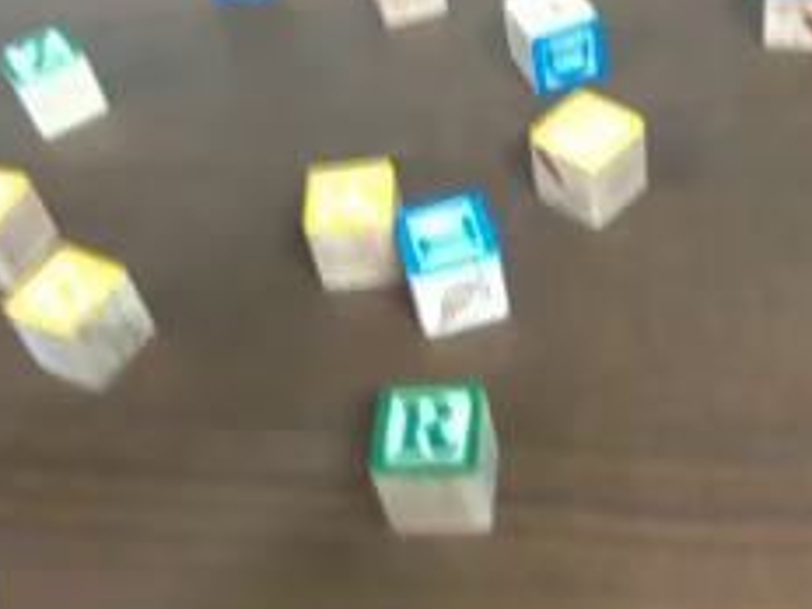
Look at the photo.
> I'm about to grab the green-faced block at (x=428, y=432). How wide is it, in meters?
roughly 0.033 m
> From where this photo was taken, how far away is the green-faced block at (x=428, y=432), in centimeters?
roughly 32.1 cm
